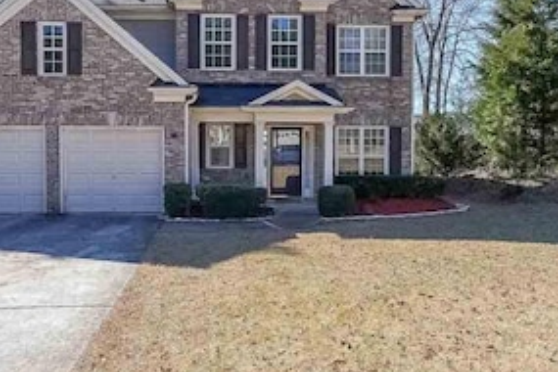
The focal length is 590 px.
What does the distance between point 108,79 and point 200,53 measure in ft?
11.9

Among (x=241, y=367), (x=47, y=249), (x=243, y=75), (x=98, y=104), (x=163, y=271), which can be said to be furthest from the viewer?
(x=243, y=75)

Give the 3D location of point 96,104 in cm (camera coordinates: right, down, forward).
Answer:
(-462, -206, 1446)

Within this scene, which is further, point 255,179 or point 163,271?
point 255,179

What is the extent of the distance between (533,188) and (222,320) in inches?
612

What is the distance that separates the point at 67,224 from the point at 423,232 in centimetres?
777

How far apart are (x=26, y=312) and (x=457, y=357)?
4.60 metres

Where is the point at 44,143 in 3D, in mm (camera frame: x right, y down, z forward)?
(-5983, -1074, 14460)

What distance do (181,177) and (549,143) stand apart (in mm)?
13885

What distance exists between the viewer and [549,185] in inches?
787

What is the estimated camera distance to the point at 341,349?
557cm

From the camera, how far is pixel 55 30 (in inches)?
559

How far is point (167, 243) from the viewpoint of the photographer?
35.8 feet

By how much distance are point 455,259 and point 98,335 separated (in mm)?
6074

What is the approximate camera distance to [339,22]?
18309 millimetres

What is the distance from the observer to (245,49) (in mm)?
17443

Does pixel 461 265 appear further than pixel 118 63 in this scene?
No

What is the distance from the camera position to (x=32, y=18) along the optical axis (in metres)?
14.0

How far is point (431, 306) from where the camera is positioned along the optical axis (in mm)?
7039

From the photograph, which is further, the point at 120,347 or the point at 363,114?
the point at 363,114

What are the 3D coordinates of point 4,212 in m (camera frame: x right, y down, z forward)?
(-6.98, 0.66, 14.44)

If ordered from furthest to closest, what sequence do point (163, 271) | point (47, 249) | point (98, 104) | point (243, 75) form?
point (243, 75) > point (98, 104) > point (47, 249) > point (163, 271)

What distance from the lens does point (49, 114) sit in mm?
14336
